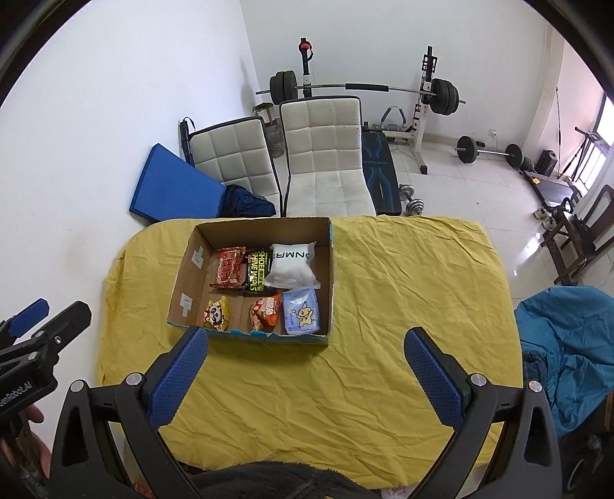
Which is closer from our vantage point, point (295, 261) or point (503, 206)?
point (295, 261)

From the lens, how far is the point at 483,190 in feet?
5.118

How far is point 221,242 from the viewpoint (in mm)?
586

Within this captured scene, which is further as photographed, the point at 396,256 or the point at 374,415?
the point at 396,256

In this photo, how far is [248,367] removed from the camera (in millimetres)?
459

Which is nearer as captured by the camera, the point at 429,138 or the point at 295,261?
the point at 295,261

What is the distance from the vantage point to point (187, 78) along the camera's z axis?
0.785m

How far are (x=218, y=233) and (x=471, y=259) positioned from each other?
2.195 feet

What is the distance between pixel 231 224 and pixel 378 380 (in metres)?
0.467

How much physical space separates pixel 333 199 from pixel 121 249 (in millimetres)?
911

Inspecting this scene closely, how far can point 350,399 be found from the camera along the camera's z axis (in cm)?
40.9

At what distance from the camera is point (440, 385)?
2.92 inches

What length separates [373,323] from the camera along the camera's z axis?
0.490 m

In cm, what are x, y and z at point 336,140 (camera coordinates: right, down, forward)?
(15.0, -56.6, 105.8)

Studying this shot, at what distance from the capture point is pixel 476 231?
0.584 m

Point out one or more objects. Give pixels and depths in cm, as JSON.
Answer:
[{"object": "panda-print pack", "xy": [217, 314], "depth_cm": 48.3}, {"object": "open cardboard box", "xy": [188, 276], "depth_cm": 50.4}, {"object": "black pack", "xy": [256, 270], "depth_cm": 55.6}, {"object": "yellow tablecloth", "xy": [403, 288], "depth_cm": 52.5}, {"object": "pale blue pack", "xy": [302, 312], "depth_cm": 48.0}, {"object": "orange pack", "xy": [264, 312], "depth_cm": 47.1}]

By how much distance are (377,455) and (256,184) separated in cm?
112.4

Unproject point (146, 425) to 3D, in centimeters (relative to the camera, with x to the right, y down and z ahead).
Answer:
(-4.9, 5.2, 4.7)
